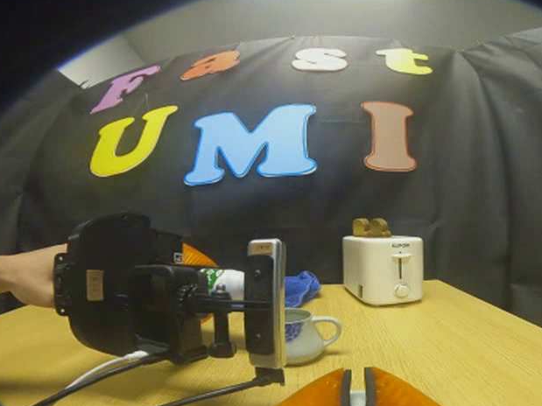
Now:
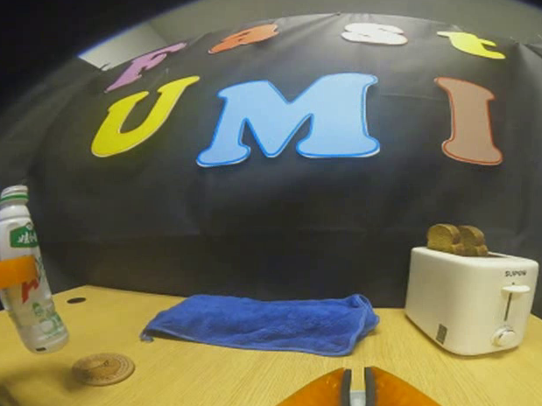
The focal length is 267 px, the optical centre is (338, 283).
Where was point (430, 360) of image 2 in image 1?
[355, 312]
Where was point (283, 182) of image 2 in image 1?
[249, 195]
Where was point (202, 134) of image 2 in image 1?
[186, 159]
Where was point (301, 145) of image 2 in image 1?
[261, 167]
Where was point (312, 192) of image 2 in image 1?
[269, 202]
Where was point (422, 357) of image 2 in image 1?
[349, 311]
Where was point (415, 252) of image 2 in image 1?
[345, 239]
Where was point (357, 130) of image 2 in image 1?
[300, 154]
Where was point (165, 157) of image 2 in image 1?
[156, 177]
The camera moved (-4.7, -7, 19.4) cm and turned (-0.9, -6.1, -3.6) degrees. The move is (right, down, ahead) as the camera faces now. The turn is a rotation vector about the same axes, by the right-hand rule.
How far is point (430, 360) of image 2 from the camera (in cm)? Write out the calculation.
In image 1: (355, 312)
Lens distortion: too large to triangulate
Depth ~ 35.6 cm
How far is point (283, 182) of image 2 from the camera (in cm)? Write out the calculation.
In image 1: (249, 195)
Lens distortion: too large to triangulate
Depth ~ 47.1 cm
